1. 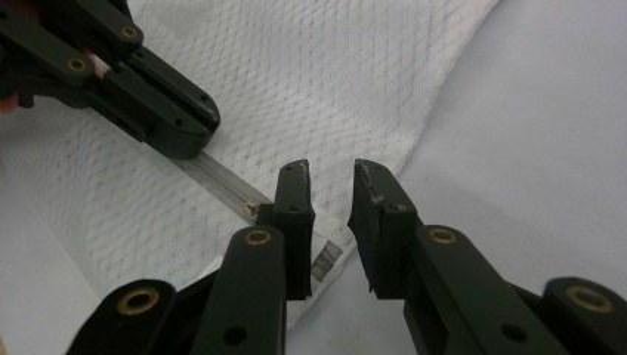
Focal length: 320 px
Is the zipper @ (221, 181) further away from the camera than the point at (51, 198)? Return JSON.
{"result": false}
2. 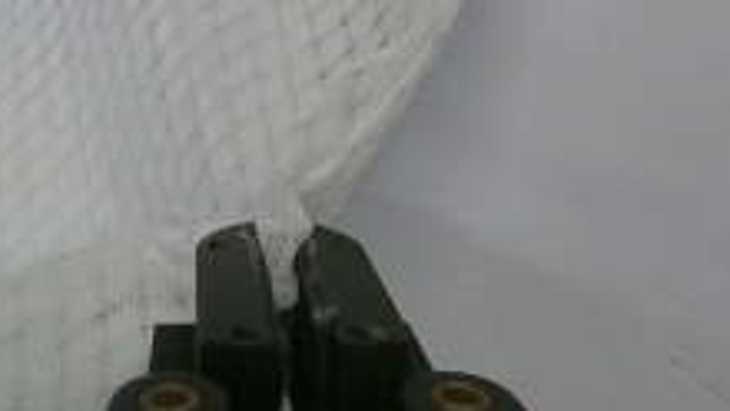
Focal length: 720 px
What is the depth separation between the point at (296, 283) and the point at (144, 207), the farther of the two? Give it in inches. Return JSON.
{"result_in": 1.6}
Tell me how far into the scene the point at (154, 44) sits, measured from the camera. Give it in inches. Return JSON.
{"result_in": 5.9}
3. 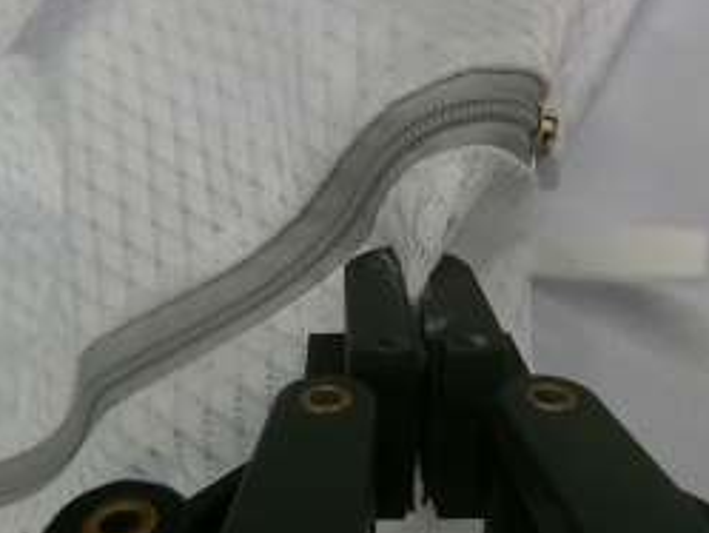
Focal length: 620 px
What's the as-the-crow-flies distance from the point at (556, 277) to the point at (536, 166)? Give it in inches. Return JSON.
{"result_in": 1.1}
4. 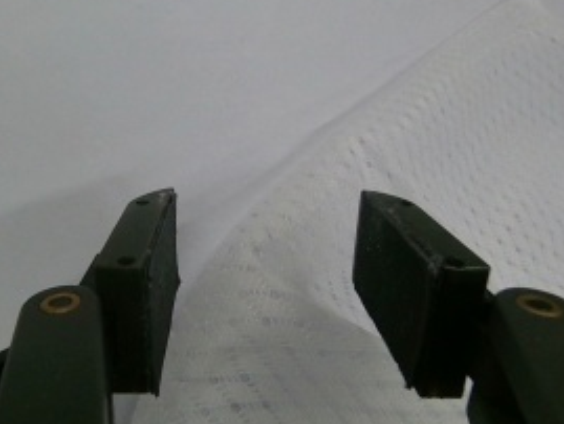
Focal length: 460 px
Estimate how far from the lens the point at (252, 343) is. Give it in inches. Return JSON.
{"result_in": 5.6}
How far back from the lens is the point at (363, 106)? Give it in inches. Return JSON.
{"result_in": 7.8}
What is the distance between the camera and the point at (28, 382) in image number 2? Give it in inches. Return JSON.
{"result_in": 4.4}
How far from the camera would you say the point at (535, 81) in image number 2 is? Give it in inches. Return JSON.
{"result_in": 5.5}
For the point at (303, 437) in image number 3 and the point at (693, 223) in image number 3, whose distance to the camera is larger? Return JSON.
{"result": "point at (693, 223) in image number 3"}
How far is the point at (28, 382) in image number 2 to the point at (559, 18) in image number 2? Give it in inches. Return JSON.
{"result_in": 4.6}
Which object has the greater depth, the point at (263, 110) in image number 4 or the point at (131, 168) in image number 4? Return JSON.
{"result": "point at (263, 110) in image number 4"}
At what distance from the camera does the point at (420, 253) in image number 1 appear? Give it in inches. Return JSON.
{"result_in": 2.6}
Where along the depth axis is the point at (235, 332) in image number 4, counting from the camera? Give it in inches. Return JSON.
{"result_in": 5.6}
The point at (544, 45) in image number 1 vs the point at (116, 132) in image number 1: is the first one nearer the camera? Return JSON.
{"result": true}
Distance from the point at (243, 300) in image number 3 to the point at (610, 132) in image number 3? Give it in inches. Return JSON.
{"result_in": 3.8}
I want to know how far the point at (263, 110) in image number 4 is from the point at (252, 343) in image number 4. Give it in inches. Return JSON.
{"result_in": 3.5}
